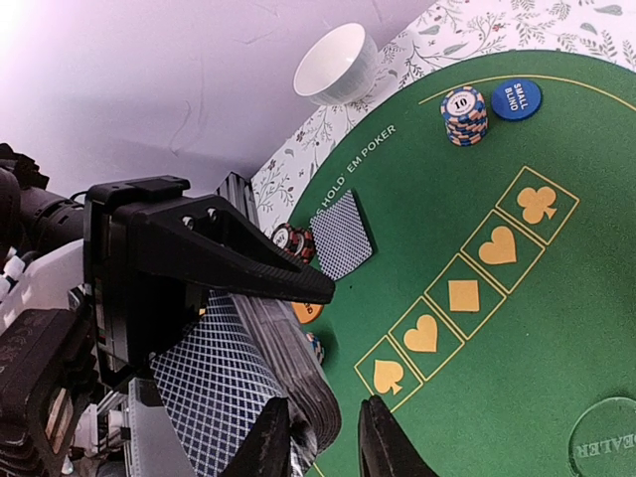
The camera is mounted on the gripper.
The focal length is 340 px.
Moving the blue disc seen at (515,101) which way, right or left, would make it less off-centre in the picture?

Left

Which appears later when sweeping across the photo from left to right, the card seen at (424,337) or the orange disc seen at (310,315)?

The card

Would a robot that believes the blue disc seen at (515,101) is further right than the orange disc seen at (310,315) in this view be mistaken?

No

Suppose a hand presses on the camera-view right side of the card seen at (424,337) and shoves it sideways; will the card seen at (424,337) go away from the gripper or toward the gripper?

Toward the gripper

